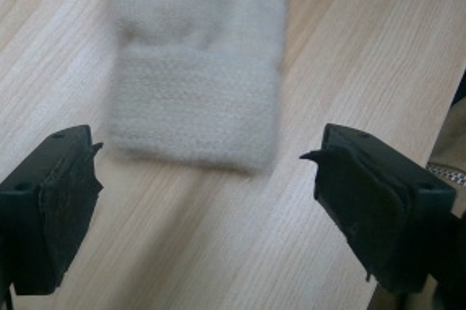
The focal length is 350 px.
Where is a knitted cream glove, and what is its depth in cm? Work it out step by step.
Position in the image: (202, 8)
Edge pixels: (118, 63), (279, 65)
Span in the image = √((279 − 118)² + (65 − 63)²) = 161 px
Physical span ≈ 7.9 cm
Depth = focal length × physical span ÷ span in the image = 350 × 7.9 ÷ 161 = 17.2 cm
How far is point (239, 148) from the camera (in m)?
0.167
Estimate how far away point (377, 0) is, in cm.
20.2
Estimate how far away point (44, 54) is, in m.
0.172
